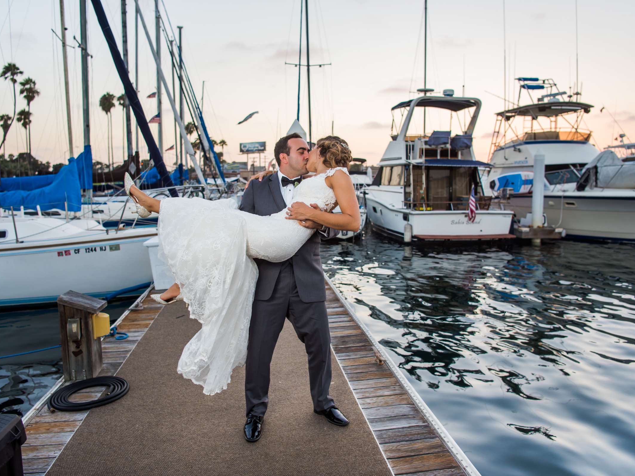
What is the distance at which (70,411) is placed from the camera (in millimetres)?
3163

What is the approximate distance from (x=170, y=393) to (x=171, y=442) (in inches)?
30.5

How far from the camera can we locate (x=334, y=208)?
9.10ft

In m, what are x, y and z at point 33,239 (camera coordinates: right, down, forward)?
(-5.29, 0.04, 8.11)

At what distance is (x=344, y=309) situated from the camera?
5894 mm

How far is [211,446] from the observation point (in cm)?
274

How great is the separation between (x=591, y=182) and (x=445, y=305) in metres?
11.6

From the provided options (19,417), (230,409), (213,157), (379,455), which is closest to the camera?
(19,417)

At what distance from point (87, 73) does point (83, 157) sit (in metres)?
4.62

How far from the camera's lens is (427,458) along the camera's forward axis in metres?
2.61

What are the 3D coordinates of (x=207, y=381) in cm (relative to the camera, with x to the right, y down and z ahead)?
(-65, 85, 260)

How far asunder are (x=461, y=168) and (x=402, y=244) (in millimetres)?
4341

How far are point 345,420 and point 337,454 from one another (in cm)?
32

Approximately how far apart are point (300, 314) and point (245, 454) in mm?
894

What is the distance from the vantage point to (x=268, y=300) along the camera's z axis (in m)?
2.77

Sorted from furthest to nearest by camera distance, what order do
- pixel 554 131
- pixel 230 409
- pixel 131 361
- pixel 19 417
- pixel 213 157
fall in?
pixel 554 131
pixel 213 157
pixel 131 361
pixel 230 409
pixel 19 417

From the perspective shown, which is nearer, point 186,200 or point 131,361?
point 186,200

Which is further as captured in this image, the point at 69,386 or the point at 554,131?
the point at 554,131

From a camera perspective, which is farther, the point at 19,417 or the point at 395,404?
the point at 395,404

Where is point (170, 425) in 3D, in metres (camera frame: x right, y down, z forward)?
(-1.01, 1.28, 3.00)

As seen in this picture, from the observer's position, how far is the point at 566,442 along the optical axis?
390 cm

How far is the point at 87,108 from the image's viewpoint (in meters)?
13.0

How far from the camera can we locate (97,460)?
8.46 ft
